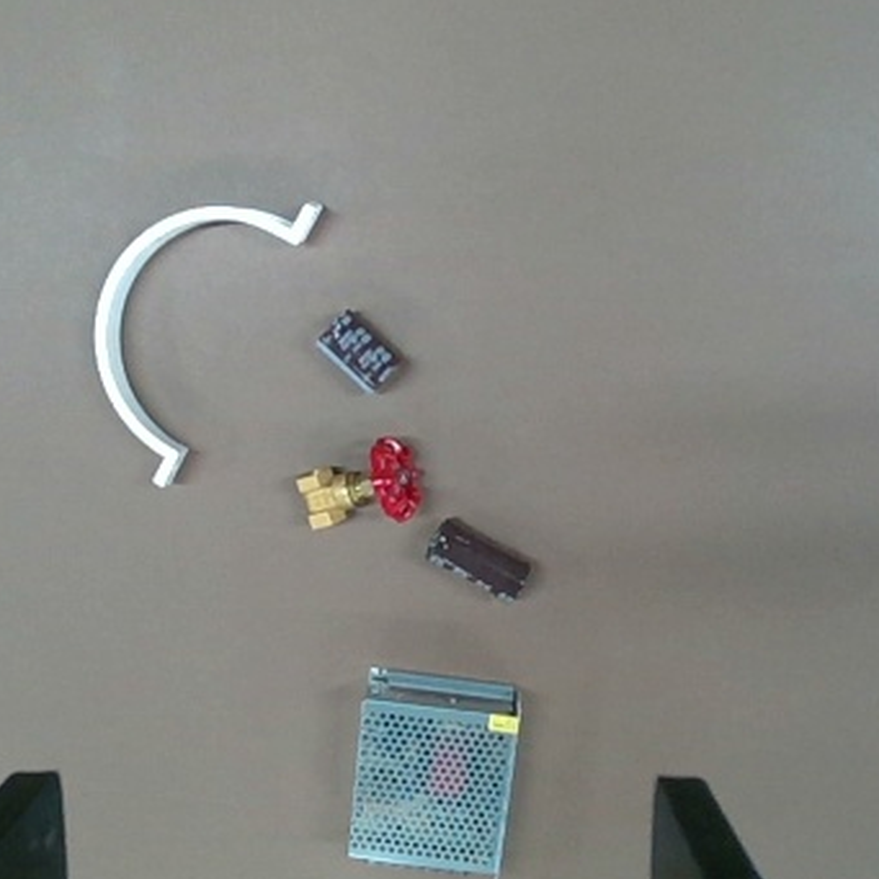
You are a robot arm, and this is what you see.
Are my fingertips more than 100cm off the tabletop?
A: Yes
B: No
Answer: B
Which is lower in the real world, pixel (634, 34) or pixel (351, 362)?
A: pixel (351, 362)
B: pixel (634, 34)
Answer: B
